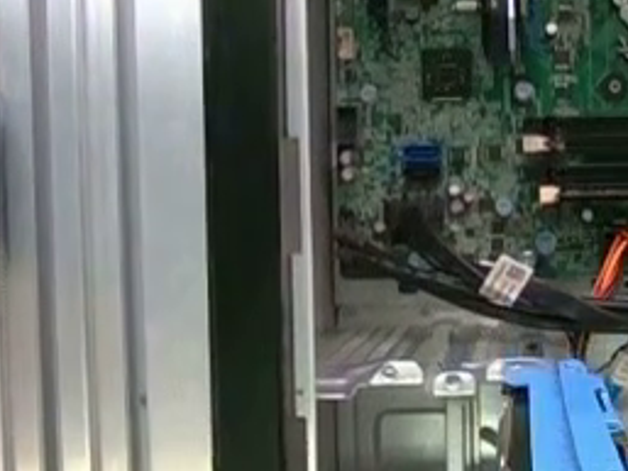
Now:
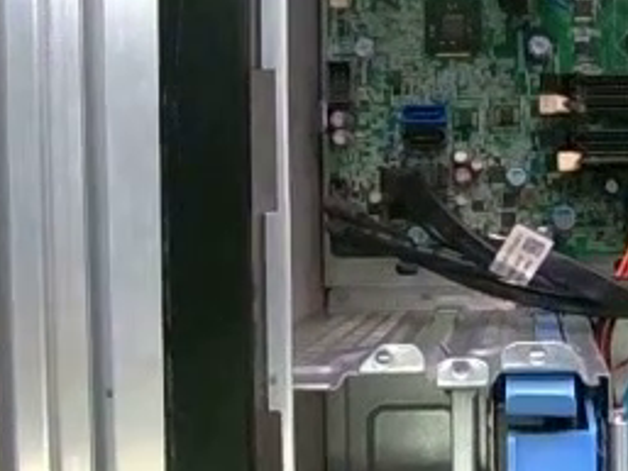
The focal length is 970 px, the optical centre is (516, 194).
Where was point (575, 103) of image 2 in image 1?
[555, 142]
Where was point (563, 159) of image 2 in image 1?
[544, 193]
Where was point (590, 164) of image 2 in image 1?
[568, 197]
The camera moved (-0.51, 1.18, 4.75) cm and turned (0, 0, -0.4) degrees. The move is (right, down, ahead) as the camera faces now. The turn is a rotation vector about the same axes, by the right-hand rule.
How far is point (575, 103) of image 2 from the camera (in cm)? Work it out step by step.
Same point in image 1: (555, 142)
Lens distortion: small
Corrected for the turn = (555, 142) rotated by (0, 0, 0.4) degrees = (555, 142)
Shift in y = 142 - 103 = 39 px
Pixels from centre = 142 - 194 = -52 px
Depth = (focal length × move down - pixels from centre × move ahead) / shift = (970 × 1.18 - (-52) × 4.75) / 39 = (1144.6 - (-247)) / 39 = 1391.6 / 39 = 35.7 cm
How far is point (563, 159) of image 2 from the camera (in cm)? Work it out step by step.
Same point in image 1: (544, 193)
Lens distortion: small
Corrected for the turn = (544, 193) rotated by (0, 0, 0.4) degrees = (544, 193)
Shift in y = 193 - 159 = 34 px
Pixels from centre = 193 - 194 = -1 px
Depth = (focal length × move down - pixels from centre × move ahead) / shift = (970 × 1.18 - (-1) × 4.75) / 34 = (1144.6 - (-4.75)) / 34 = 1149.35 / 34 = 33.8 cm
